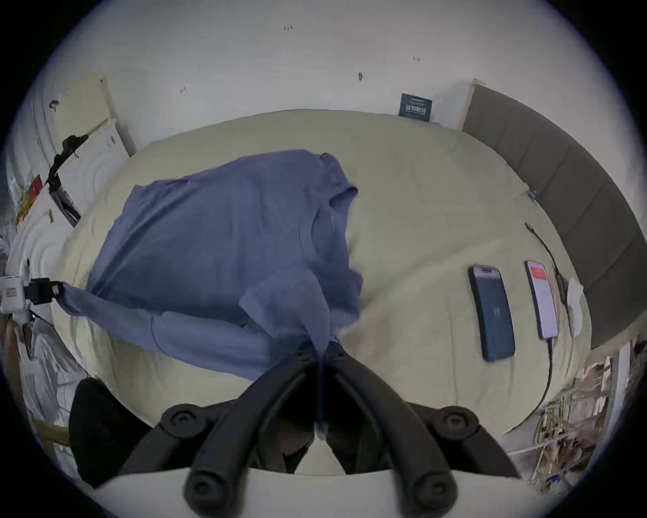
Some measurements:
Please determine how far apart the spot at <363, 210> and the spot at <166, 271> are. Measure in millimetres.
341 mm
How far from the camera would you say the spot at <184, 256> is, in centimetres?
25.6 cm
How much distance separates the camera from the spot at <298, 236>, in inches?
10.9 in
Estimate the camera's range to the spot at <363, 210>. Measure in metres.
0.309 m
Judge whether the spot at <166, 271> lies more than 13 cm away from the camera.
yes
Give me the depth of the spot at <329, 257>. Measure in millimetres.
260 mm
